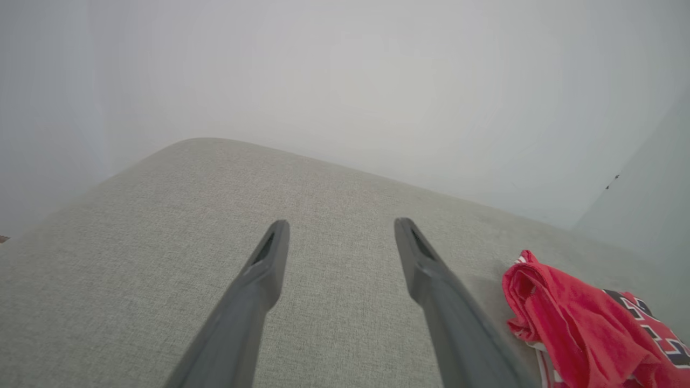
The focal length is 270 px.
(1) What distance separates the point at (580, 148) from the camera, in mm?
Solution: 654
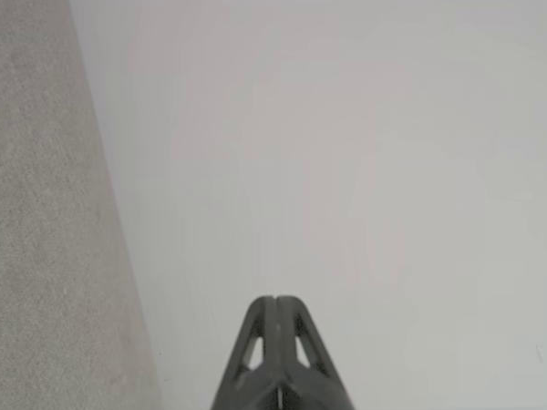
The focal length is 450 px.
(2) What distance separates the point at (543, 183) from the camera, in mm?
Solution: 535
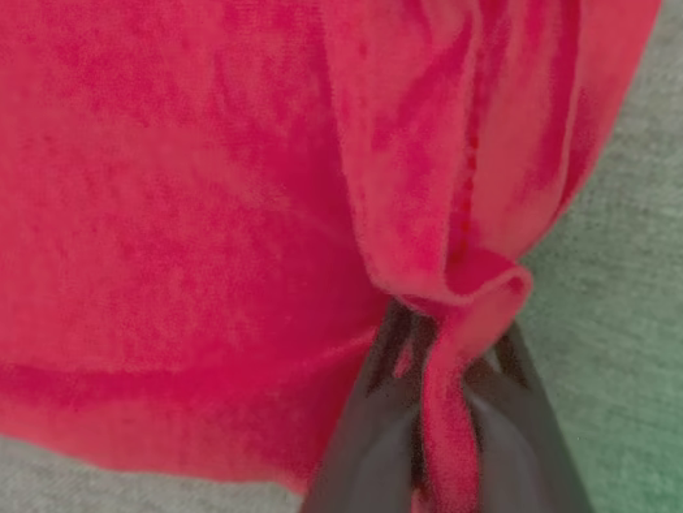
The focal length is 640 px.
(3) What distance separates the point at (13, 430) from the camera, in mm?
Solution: 120
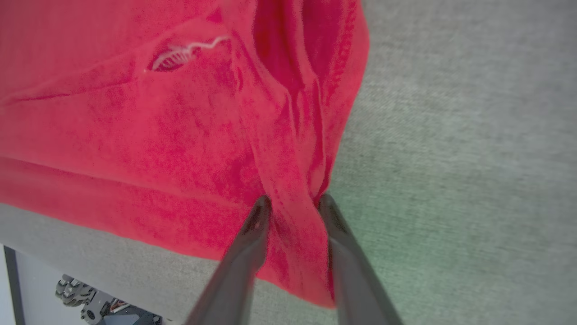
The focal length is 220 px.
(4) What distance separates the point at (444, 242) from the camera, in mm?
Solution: 99
